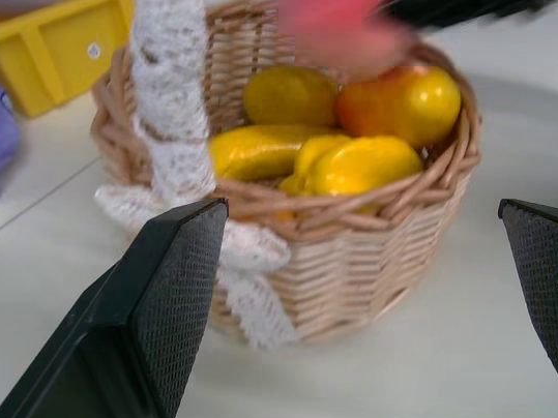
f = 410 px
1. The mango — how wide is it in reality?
39 mm
